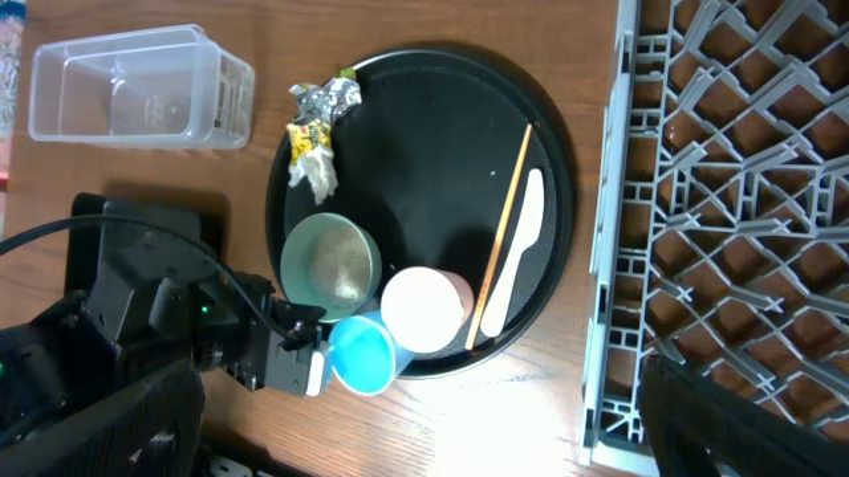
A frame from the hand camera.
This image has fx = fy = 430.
Prompt: To center the gripper on the rack at pixel <743, 199>, go left or right?
Response: right

Prompt: Robot self-check: advance 100 mm in gripper direction; still short of the rack at pixel <743, 199>?
Response: yes

